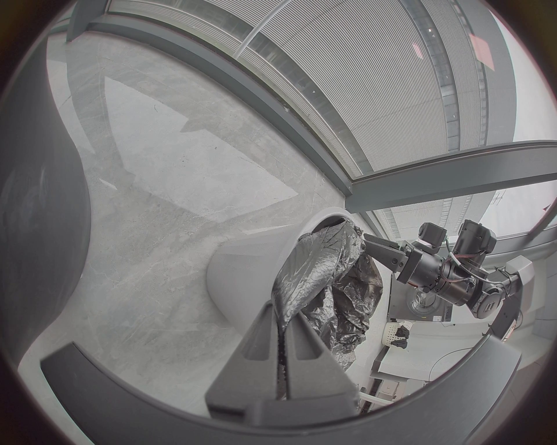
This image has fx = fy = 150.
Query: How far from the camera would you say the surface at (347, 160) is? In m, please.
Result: 0.633
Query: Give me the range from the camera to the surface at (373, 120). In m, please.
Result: 0.423
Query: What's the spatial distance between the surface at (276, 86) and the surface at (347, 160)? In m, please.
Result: 0.440
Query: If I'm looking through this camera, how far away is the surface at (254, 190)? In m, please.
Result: 0.380
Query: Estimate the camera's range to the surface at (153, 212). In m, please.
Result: 0.223
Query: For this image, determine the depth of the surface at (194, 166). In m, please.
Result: 0.281
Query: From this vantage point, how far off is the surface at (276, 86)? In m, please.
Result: 0.388
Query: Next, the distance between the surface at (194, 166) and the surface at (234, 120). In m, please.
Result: 0.187
